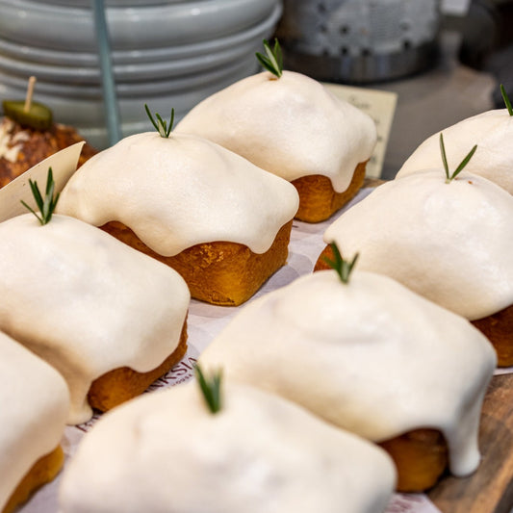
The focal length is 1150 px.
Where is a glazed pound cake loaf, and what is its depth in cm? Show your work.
Pixel: (367, 368)
Edge pixels: (240, 313), (479, 414)
Size in the image = √((479 - 240)² + (414 - 313)²) = 259 px
Physical size ≈ 9.7 cm
Distance = focal length × physical size / size in the image = 1150 × 9.7 / 259 = 43.1 cm
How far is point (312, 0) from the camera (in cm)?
75.7
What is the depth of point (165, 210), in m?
0.533
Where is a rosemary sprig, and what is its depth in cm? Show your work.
Pixel: (45, 202)
Edge pixels: (41, 224), (48, 167)
Size in the image = √((48 - 41)² + (224 - 167)²) = 57 px
Physical size ≈ 2.4 cm
Distance = focal length × physical size / size in the image = 1150 × 2.4 / 57 = 48.4 cm
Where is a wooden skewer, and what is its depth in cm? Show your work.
Pixel: (29, 94)
Edge pixels: (25, 112), (33, 76)
Size in the image = √((33 - 25)² + (112 - 76)²) = 37 px
Physical size ≈ 2.1 cm
Distance = focal length × physical size / size in the image = 1150 × 2.1 / 37 = 65.3 cm
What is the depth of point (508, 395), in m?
0.489
